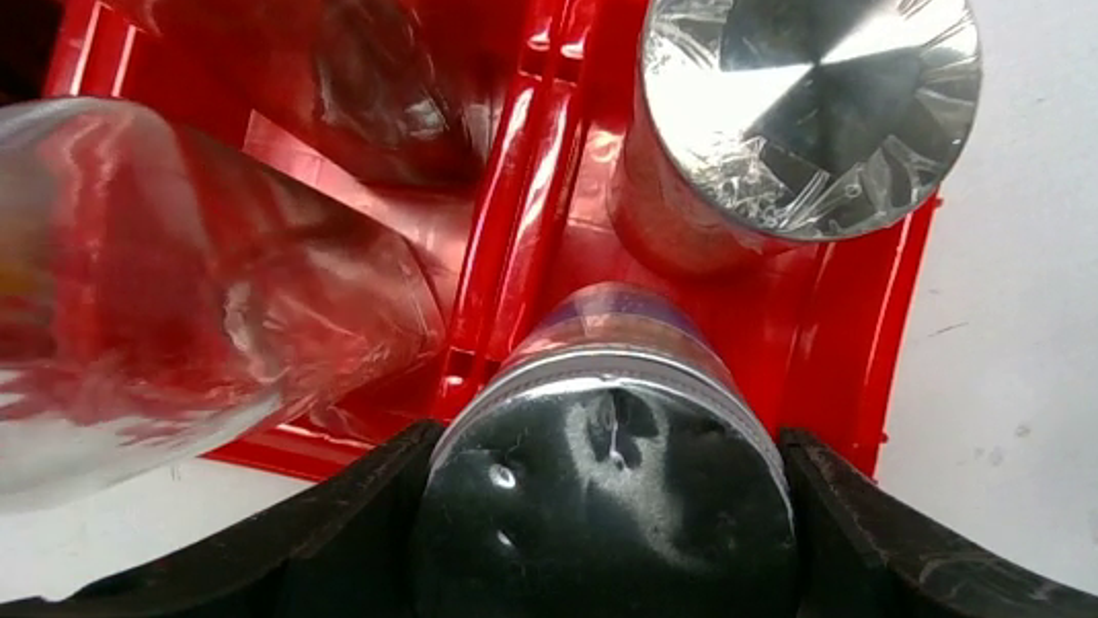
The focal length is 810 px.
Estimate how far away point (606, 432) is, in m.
0.10
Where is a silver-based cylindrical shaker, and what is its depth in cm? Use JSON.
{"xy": [809, 89], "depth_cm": 15.4}
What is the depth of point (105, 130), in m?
0.11
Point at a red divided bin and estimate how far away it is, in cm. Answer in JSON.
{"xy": [503, 253], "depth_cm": 23.1}
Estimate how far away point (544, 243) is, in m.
0.23
